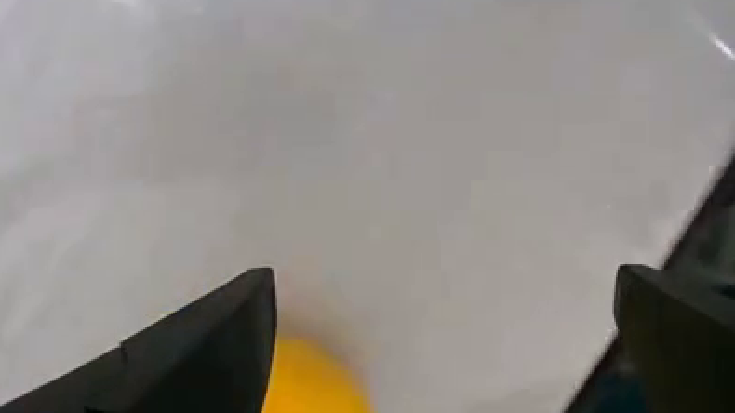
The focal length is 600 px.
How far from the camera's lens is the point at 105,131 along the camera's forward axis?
0.208m

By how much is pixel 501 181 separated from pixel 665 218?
0.095 metres

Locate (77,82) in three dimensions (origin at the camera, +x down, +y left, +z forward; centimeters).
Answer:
(-4.1, 9.6, 20.2)

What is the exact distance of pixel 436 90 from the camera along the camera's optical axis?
23.9 cm

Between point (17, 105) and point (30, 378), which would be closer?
point (17, 105)

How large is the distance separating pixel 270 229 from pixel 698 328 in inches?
6.88

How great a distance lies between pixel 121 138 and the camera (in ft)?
0.690

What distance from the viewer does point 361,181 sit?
23.9 centimetres

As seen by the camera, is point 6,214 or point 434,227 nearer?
point 6,214

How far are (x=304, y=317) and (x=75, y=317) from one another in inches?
3.33

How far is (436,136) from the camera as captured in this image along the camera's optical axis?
24.4 cm

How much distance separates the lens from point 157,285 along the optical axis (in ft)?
0.745

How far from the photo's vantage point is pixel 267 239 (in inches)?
9.23

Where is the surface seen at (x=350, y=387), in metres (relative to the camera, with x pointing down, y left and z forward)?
(0.067, 0.006, 0.224)

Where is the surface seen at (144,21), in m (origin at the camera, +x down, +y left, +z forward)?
(-0.062, 0.075, 0.202)

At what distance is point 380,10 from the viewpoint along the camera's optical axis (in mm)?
224

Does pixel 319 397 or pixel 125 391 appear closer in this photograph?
pixel 125 391

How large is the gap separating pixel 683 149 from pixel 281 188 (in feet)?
0.631

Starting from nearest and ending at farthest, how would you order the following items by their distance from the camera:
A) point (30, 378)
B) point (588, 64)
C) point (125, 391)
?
point (125, 391), point (30, 378), point (588, 64)

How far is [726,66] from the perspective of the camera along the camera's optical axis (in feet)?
0.910

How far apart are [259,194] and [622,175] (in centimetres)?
16.6

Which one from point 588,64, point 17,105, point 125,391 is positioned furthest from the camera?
point 588,64

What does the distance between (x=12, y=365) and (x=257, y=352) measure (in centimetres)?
16.6
